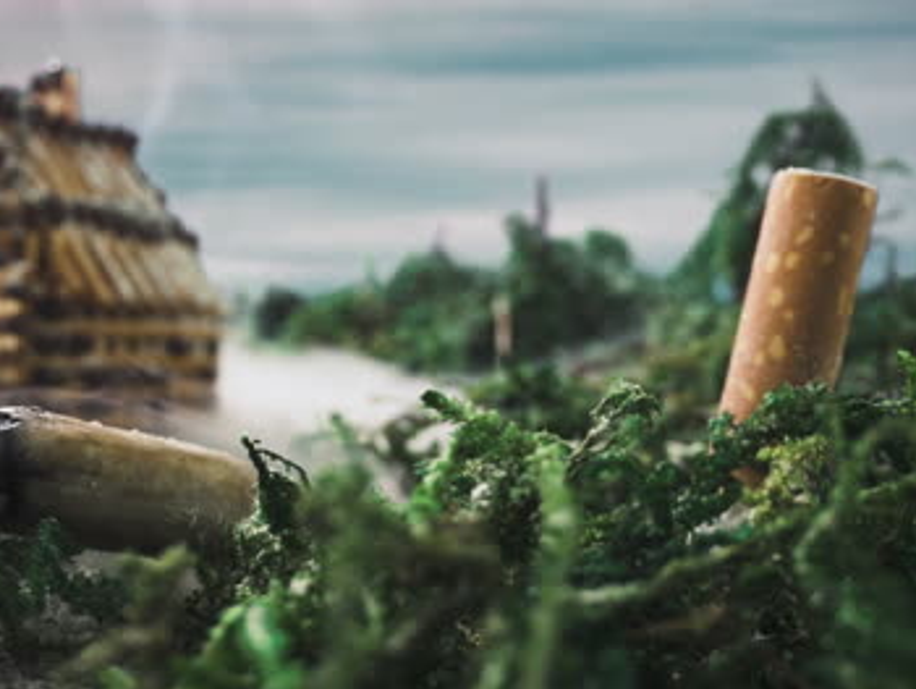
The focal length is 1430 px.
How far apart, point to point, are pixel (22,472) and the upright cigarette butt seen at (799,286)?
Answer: approx. 7 cm
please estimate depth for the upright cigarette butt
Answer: approx. 13 cm
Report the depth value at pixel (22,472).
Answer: approx. 12 cm
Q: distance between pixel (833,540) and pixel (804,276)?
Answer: approx. 3 cm
